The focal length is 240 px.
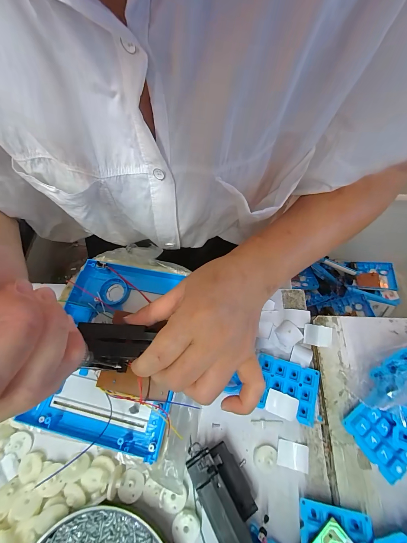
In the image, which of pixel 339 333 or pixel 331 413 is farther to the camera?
pixel 339 333

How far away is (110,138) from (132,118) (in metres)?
0.03

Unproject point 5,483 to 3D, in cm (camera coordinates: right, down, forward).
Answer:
(-18.2, 19.5, 22.0)

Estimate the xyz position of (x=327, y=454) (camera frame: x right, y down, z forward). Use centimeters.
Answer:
(11.3, 16.8, 21.9)

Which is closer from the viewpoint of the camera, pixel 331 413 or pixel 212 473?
pixel 212 473

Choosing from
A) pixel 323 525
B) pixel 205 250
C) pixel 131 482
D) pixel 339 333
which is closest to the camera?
pixel 323 525

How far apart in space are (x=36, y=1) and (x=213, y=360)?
0.25 m

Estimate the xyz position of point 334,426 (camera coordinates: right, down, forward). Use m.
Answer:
(0.119, 0.141, 0.218)

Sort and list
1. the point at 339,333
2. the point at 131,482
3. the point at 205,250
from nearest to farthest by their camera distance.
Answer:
the point at 131,482 → the point at 339,333 → the point at 205,250

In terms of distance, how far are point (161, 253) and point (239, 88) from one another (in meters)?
0.18

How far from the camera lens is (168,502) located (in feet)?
0.68

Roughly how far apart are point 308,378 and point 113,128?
0.958 feet

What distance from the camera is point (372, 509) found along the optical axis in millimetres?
195

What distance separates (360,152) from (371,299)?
2.671 ft

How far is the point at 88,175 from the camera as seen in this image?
21.4cm

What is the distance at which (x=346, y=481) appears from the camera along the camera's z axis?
20.3cm

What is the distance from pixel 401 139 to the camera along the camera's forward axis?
18.5 centimetres

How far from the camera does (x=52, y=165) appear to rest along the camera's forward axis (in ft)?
0.77

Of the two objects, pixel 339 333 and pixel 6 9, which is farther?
pixel 339 333

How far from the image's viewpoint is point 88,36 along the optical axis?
5.92 inches

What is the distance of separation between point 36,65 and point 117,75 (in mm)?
54

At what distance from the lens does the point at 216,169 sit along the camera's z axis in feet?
0.67

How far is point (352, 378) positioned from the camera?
0.760 ft
